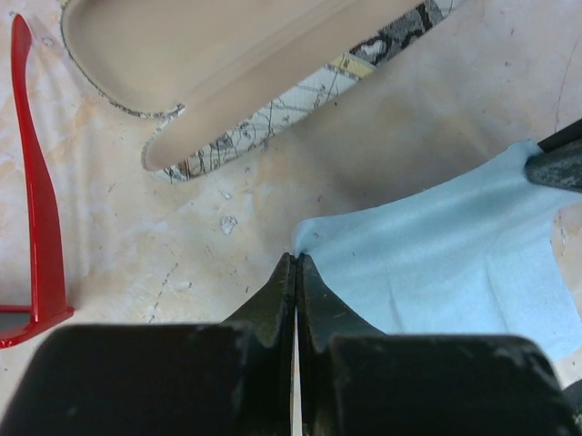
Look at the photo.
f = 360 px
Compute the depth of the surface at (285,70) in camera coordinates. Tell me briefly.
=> From where the picture was taken, the surface at (285,70) is about 17.9 centimeters away.
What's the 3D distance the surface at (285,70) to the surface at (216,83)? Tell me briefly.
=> The distance of the surface at (285,70) from the surface at (216,83) is about 3.5 centimeters.
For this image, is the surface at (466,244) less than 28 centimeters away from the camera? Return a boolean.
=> true
